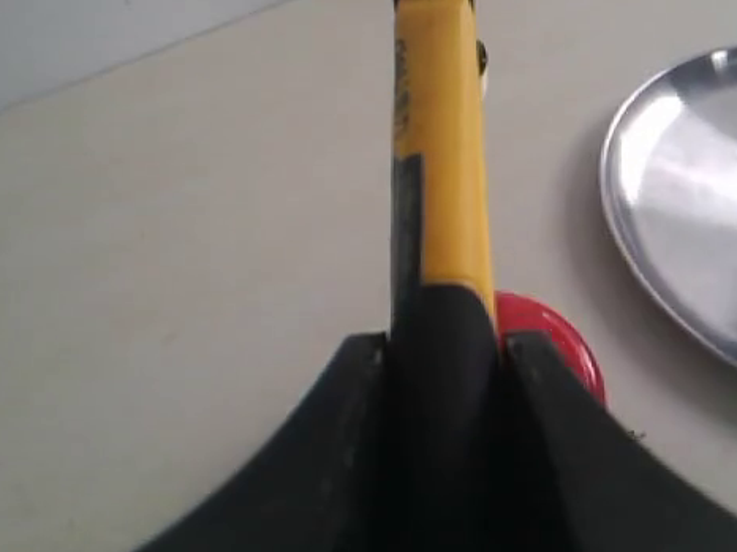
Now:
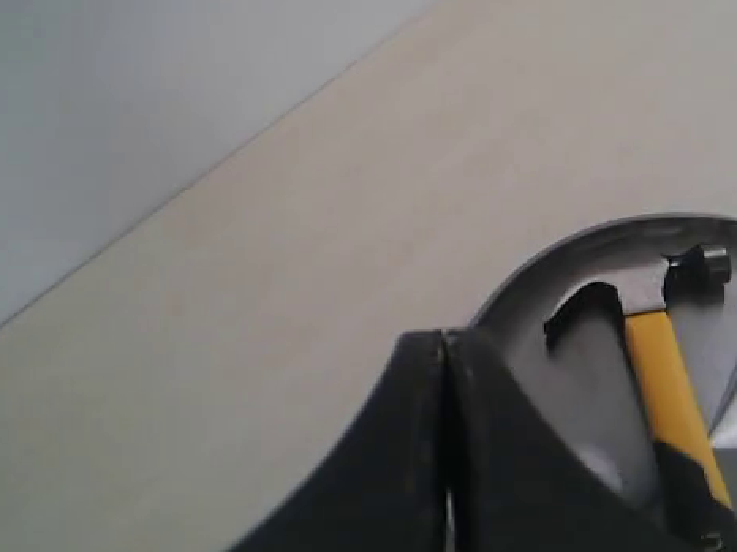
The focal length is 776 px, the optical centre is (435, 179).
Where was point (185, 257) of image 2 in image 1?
[342, 27]
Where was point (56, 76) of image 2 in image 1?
out of view
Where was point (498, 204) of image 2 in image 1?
[642, 27]
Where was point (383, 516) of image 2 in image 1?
on the gripper
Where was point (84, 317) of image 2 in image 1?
[244, 56]
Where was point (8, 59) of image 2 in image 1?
out of view
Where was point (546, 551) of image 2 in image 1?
on the gripper
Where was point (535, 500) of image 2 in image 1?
on the gripper
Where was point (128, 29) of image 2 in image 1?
out of view
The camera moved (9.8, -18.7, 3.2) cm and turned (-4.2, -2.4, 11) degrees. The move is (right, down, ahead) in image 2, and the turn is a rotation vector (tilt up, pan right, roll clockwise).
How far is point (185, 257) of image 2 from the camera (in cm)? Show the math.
In image 1: (342, 27)
Lens distortion: small
Without the rotation = (342, 27) rotated by (4.2, 2.4, -11) degrees = (340, -14)
Parallax in y = -14 - 257 = -271 px
Pixels from centre = -14 - 179 = -193 px
Depth = (focal length * move down - pixels from centre * move ahead) / parallax = (776 * (-18.7) - (-193) * 3.2) / (-271) = (-14511.2 - (-617.6)) / (-271) = -13893.6 / (-271) = 51.3 cm
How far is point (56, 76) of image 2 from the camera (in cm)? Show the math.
In image 1: out of view, so can't triangulate
Depth ≈ 43.8 cm
